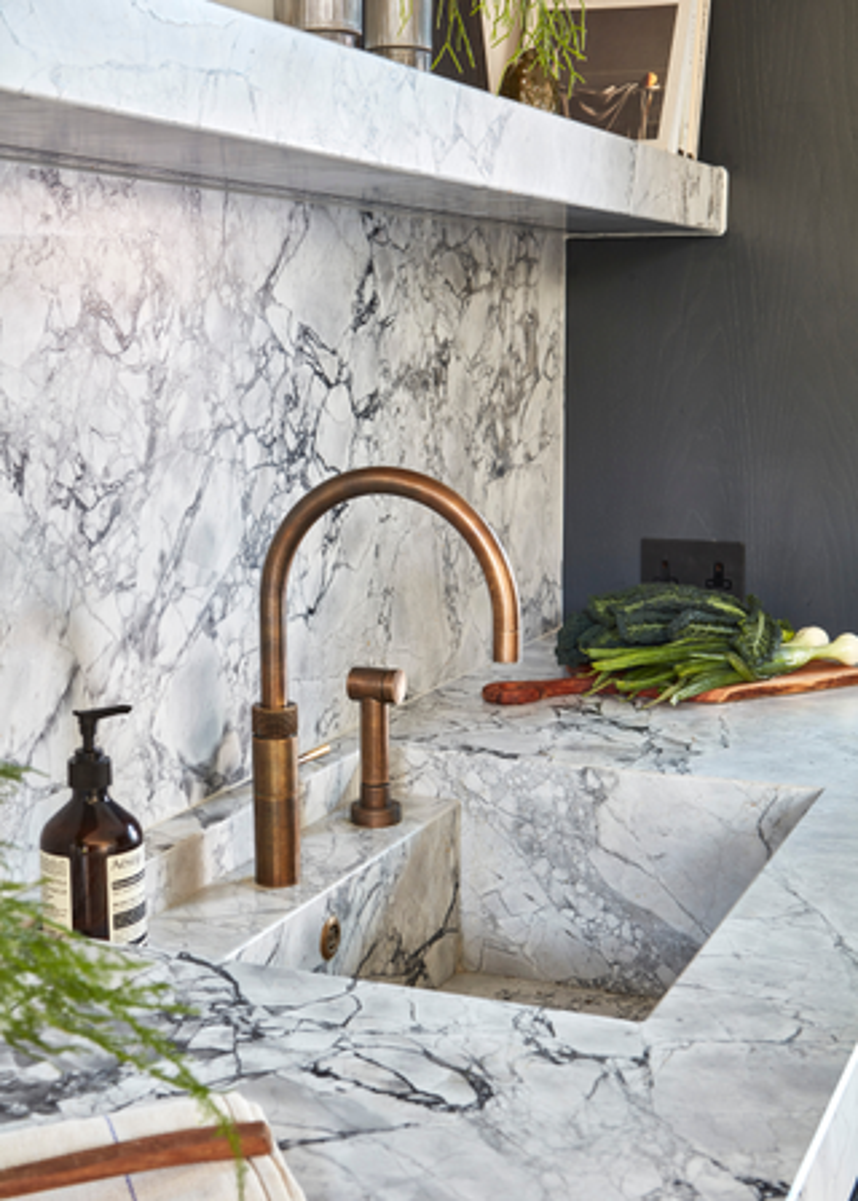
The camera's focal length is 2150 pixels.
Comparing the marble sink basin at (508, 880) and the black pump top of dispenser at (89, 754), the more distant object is the marble sink basin.
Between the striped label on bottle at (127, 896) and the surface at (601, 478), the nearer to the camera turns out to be the striped label on bottle at (127, 896).
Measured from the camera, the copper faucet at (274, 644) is 193 cm away.
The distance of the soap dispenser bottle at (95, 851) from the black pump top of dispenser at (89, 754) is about 8 cm.
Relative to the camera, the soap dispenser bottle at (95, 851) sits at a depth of 168 cm.
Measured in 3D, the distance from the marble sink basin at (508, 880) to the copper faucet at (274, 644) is 48 cm.
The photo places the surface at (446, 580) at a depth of 261 cm.
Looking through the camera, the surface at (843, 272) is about 275 cm away.
